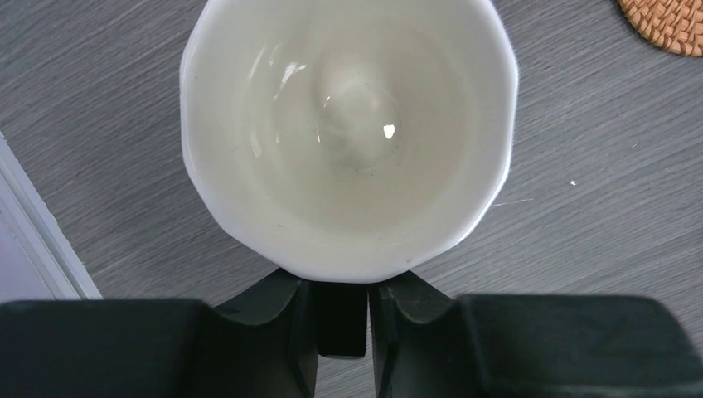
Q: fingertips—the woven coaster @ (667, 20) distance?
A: 19.7 centimeters
